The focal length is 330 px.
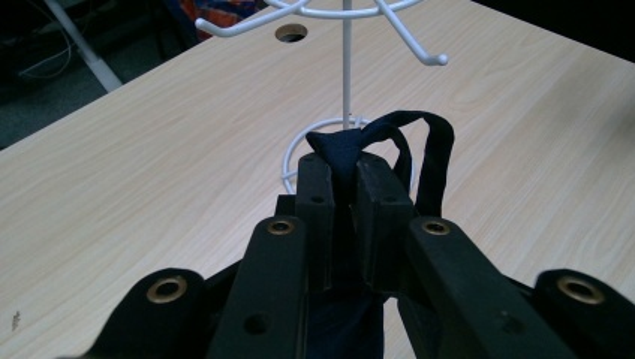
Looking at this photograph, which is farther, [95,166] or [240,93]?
[240,93]

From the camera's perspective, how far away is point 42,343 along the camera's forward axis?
0.27 metres

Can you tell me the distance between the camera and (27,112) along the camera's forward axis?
4.591ft

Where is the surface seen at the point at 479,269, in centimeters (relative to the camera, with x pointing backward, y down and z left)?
(-6.1, 1.7, -3.1)

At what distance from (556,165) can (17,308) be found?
1.739ft

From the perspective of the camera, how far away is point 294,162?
35.6cm

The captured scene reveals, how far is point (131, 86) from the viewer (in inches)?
17.36

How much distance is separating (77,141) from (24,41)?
1.85 meters

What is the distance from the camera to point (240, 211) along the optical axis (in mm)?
326

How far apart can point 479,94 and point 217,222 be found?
13.44 inches

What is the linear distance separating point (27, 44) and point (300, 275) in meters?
2.28

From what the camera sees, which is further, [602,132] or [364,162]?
[602,132]

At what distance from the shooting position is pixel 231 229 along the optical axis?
315mm

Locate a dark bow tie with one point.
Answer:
(352, 150)

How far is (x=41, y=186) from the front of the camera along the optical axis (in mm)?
354

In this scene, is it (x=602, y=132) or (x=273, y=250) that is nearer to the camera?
(x=273, y=250)

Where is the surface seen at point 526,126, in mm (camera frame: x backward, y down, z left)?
(-369, -61, -238)

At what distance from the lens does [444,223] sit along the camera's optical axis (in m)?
0.08
